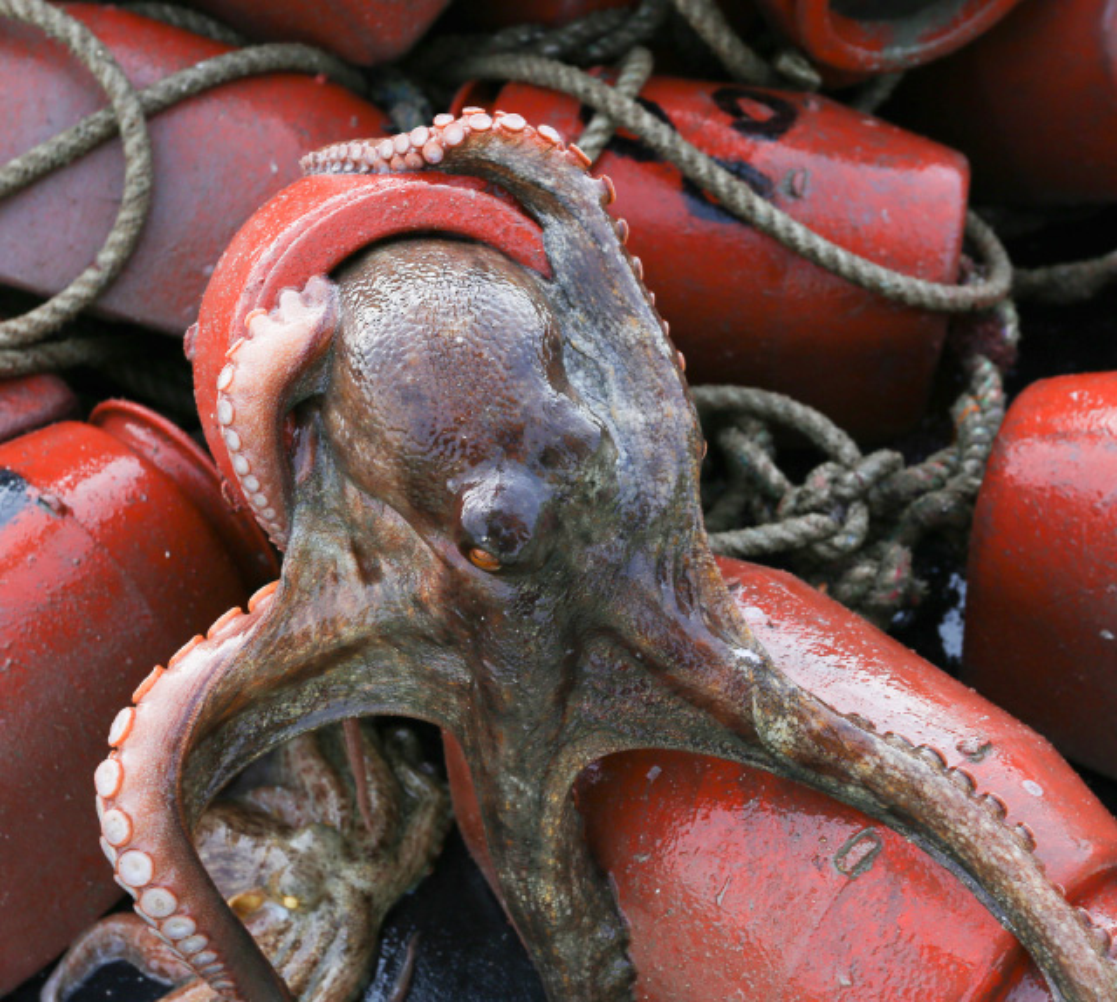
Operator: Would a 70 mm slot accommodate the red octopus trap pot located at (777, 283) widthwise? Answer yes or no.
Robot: No.
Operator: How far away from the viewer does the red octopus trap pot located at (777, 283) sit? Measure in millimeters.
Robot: 799
